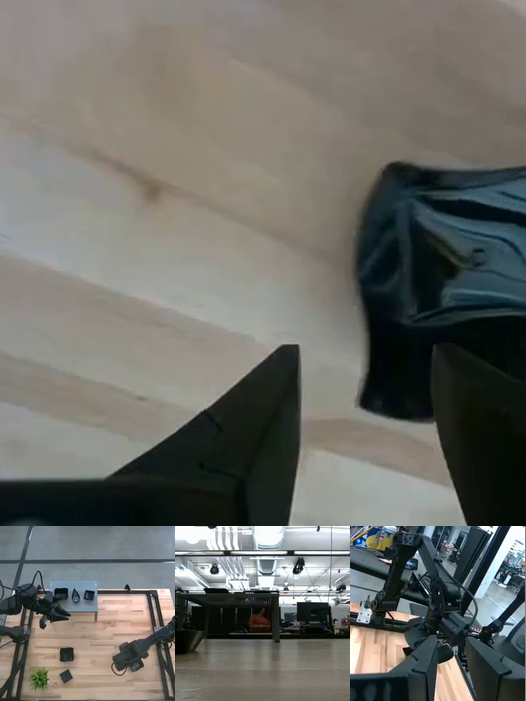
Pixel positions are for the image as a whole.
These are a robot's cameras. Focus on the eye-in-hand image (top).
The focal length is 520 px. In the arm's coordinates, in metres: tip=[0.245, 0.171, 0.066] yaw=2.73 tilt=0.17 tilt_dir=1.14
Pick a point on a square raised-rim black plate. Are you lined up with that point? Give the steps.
Square raised-rim black plate: at (507, 273)
Spot straight below the gripper: (361, 228)
Offset right in the image ≈ 0.047 m
Offset up in the image ≈ -0.010 m
Image right, in the arm's axes = (cos(yaw), sin(yaw)) = (cos(2.73), sin(2.73)) = (-0.916, 0.400)
Image up, in the arm's axes = (-sin(yaw), cos(yaw)) = (-0.400, -0.916)
Move = offset right × image right + offset up × image up = 0.047 × (-0.916, 0.400) + (-0.010) × (-0.400, -0.916) = (-0.039, 0.028) m
Target = tip + move = (0.245, 0.171) + (-0.039, 0.028) = (0.206, 0.199) m
Length of the move = √((-0.039)² + 0.028²) = 0.048 m
Lined up (within 0.02 m)? 0.048 ≥ 0.02, so no
